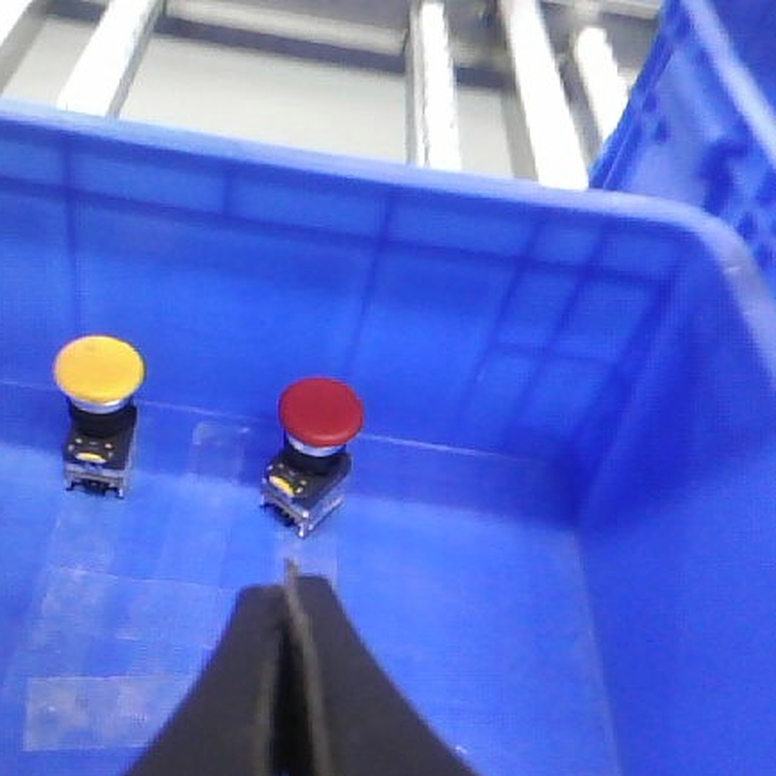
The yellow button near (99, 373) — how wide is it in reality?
3.9 centimetres

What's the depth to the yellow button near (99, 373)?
38.4 centimetres

